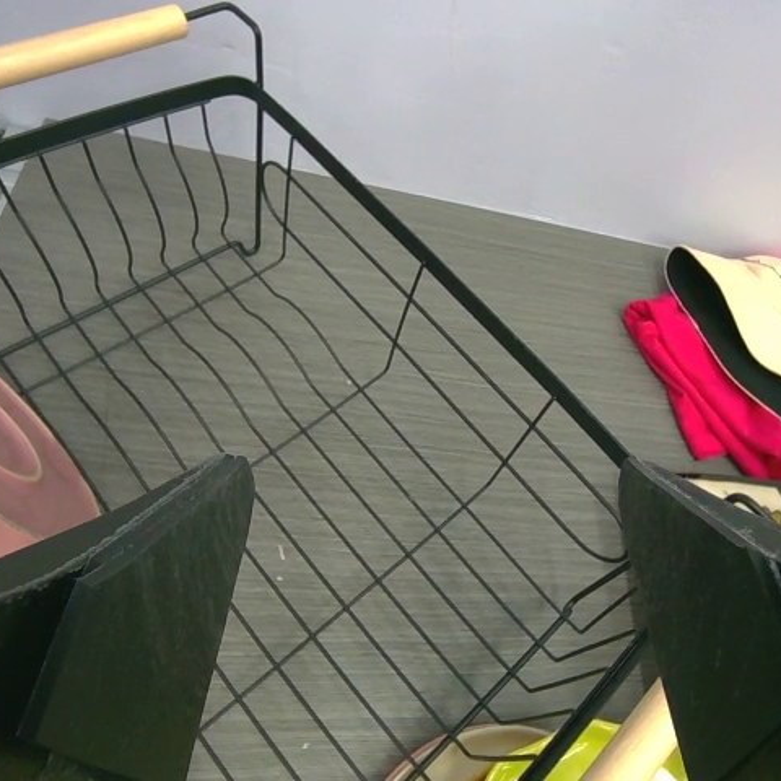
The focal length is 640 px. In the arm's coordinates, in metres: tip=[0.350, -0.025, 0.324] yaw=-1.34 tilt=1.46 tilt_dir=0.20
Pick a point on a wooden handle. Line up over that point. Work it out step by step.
Wooden handle: pixel (4, 65)
Where the gripper would land: (305, 678)
Gap right in the picture ≈ -0.202 m
Gap up in the picture ≈ 0.253 m
Picture right, in the arm's axes = (cos(yaw), sin(yaw)) = (cos(-1.34), sin(-1.34)) = (0.229, -0.973)
Picture up, in the arm's axes = (-sin(yaw), cos(yaw)) = (0.973, 0.229)
Move = gap right × picture right + gap up × picture up = -0.202 × (0.229, -0.973) + 0.253 × (0.973, 0.229) = (0.200, 0.254) m
New position = tip + move = (0.350, -0.025) + (0.200, 0.254) = (0.550, 0.229) m
Distance to move = √(0.200² + 0.254²) = 0.323 m
Lined up before moving (within 0.02 m)? 0.323 ≥ 0.02, so no
